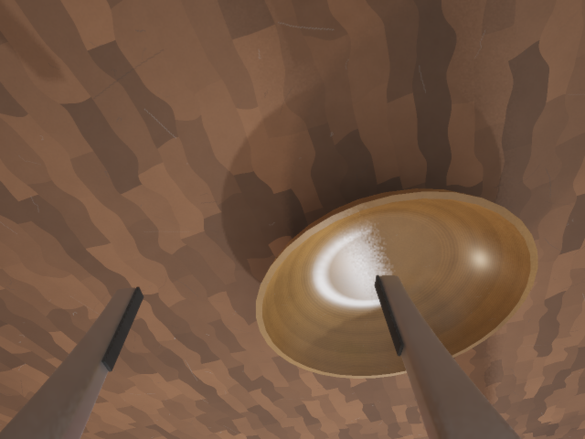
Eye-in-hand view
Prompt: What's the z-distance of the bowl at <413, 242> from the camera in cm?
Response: ~16.2cm

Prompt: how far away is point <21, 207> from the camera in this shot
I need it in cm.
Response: ~14.0cm

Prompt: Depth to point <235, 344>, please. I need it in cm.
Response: ~21.2cm

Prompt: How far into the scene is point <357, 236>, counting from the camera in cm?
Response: ~15.7cm

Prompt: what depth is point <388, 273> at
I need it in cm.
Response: ~17.4cm

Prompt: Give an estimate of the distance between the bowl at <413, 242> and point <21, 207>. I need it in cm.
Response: ~18.6cm

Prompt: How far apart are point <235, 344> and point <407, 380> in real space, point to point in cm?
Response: ~14.8cm

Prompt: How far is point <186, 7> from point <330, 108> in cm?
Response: ~5.9cm

